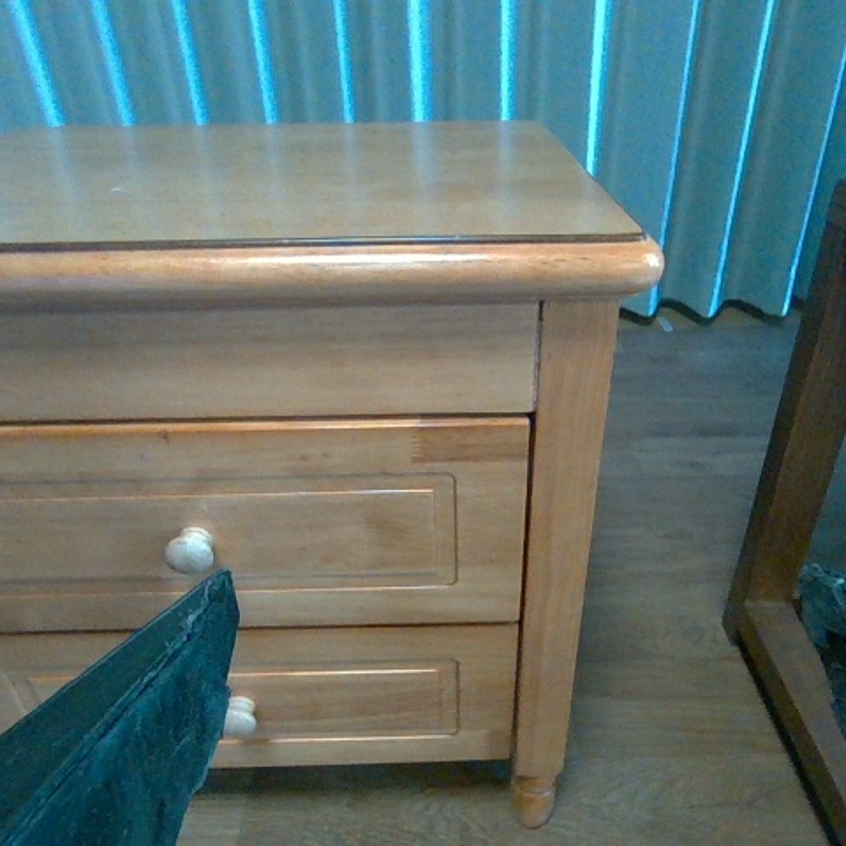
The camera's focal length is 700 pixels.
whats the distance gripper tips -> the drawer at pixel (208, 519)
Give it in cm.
32.5 centimetres
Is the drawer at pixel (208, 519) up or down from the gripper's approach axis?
down
